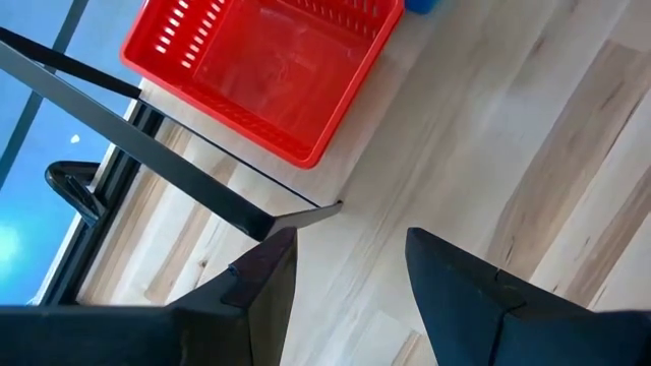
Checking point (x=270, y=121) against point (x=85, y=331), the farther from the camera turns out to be point (x=270, y=121).
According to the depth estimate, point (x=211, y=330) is 43 mm from the camera.
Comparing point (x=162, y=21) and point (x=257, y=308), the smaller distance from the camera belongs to point (x=257, y=308).
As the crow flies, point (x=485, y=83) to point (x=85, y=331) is 301 mm.
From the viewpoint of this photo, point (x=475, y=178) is 271 mm away.
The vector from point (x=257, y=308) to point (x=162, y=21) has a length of 247 mm.
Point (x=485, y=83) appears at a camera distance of 271 mm.
